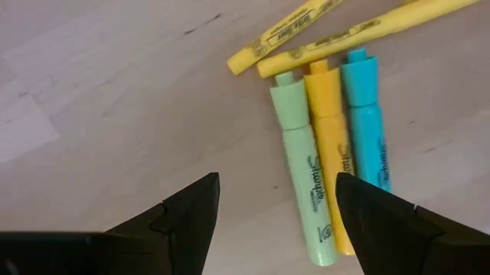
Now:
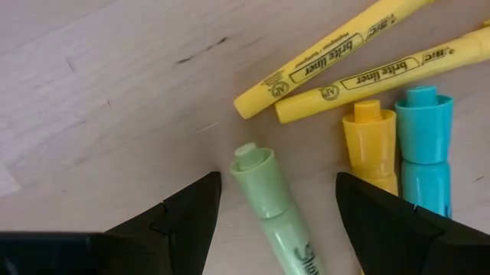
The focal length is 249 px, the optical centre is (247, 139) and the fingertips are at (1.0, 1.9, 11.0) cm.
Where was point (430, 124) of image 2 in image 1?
[362, 75]
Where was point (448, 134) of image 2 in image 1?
[376, 82]
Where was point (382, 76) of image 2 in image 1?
[332, 41]
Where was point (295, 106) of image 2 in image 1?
[272, 64]
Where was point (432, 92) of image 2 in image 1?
[362, 52]
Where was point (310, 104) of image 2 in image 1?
[282, 62]
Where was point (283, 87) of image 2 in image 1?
[262, 49]
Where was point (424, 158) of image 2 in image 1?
[361, 101]
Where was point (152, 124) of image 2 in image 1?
[165, 81]
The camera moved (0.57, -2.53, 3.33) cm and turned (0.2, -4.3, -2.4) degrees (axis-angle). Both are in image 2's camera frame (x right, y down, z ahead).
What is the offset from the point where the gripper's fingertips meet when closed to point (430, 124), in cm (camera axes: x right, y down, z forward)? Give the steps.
Match in image 1: (362, 75)
Lens distortion: small
With the camera's turn undone = (362, 75) rotated by (-0.2, 4.3, 2.4) degrees = (388, 79)
Disparity in y = 79 - 124 = -45 px
Pixels from centre = 79 - 139 = -60 px
Depth = (focal length × move down - pixels from centre × move ahead) / disparity = (249 × (-2.53) - (-60) × 3.33) / (-45) = (-629.97 - (-199.8)) / (-45) = -430.17 / (-45) = 9.6 cm
Right of the camera = (x - centre x) × depth / focal length = (430 - 247) × 9.6 / 249 = 7.1 cm
Down from the camera = (y - centre y) × depth / focal length = (124 - 139) × 9.6 / 249 = -0.6 cm
From the fingertips = (right, down, depth) - fingertips = (7.1, -0.6, 9.6) - (1.0, 1.9, 11.0) = (6.1, -2.5, -1.4) cm
Would the fingertips close on that exact spot? no
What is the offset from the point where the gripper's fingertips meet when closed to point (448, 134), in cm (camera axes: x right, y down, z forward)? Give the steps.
Match in image 1: (376, 82)
Lens distortion: small
With the camera's turn undone = (376, 82) rotated by (-0.2, 4.3, 2.4) degrees = (403, 87)
Disparity in y = 87 - 134 = -47 px
Pixels from centre = 87 - 139 = -52 px
Depth = (focal length × move down - pixels from centre × move ahead) / disparity = (249 × (-2.53) - (-52) × 3.33) / (-47) = (-629.97 - (-173.16)) / (-47) = -456.81 / (-47) = 9.7 cm
Right of the camera ≈ 8.0 cm
Down from the camera ≈ -0.2 cm
From the fingertips = (right, down, depth) - fingertips = (8.0, -0.2, 9.7) - (1.0, 1.9, 11.0) = (7.0, -2.1, -1.3) cm
Would the fingertips close on that exact spot? no
